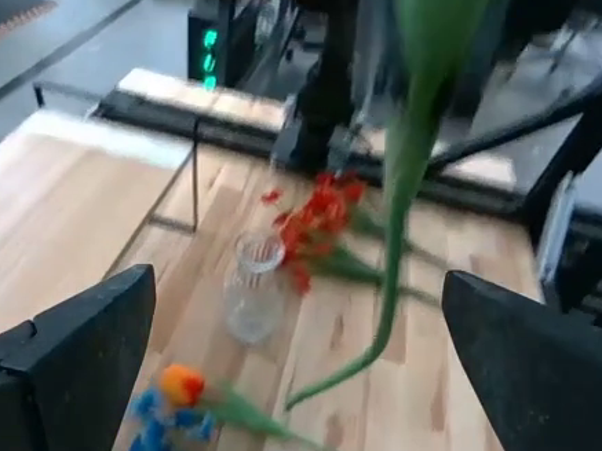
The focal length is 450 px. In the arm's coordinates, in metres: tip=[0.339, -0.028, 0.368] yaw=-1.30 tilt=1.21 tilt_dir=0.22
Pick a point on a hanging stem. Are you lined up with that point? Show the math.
Hanging stem: pixel (408, 169)
Going straight down, the gripper lands at: (307, 291)
Error right in the picture ≈ 0.010 m
Error up in the picture ≈ -0.006 m (measured in the arm's xy plane; from this camera angle, the point appears above the landing spot)
Picture right, in the arm's axes = (cos(yaw), sin(yaw)) = (cos(-1.30), sin(-1.30)) = (0.267, -0.964)
Picture up, in the arm's axes = (-sin(yaw), cos(yaw)) = (0.964, 0.267)
Move = error right × picture right + error up × picture up = 0.010 × (0.267, -0.964) + (-0.006) × (0.964, 0.267) = (-0.003, -0.011) m
Target = tip + move = (0.339, -0.028) + (-0.003, -0.011) = (0.336, -0.039) m
Distance to move = √((-0.003)² + (-0.011)²) = 0.011 m
Lined up (within 0.02 m)? 0.011 < 0.02, so yes
